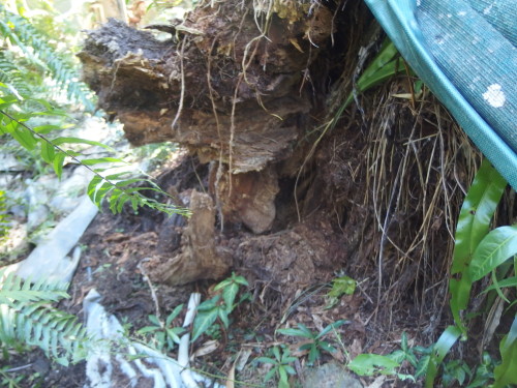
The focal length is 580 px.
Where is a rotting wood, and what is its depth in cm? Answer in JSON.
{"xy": [193, 249], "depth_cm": 105.8}
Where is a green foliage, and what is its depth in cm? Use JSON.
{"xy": [472, 234], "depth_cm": 79.9}
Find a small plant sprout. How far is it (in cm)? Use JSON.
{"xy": [313, 338], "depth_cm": 97.6}
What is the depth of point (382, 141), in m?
0.932
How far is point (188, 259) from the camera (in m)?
1.077
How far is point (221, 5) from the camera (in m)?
0.928
